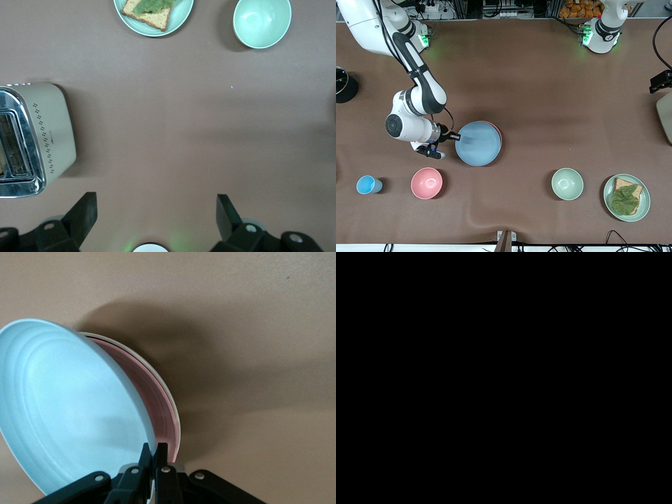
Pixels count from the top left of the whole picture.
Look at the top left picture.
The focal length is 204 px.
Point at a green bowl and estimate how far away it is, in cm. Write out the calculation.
Pixel: (262, 21)
Opposite edges: (233, 24), (290, 24)
Size in pixels = 290 - 233 = 57 px
Real size ≈ 13.2 cm
Depth = focal length * real size / size in pixels = 204 * 13.2 / 57 = 47.2 cm
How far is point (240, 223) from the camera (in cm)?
11.3
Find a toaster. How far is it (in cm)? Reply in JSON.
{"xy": [47, 136], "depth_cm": 46.9}
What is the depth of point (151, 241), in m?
0.70
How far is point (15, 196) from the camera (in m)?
0.46
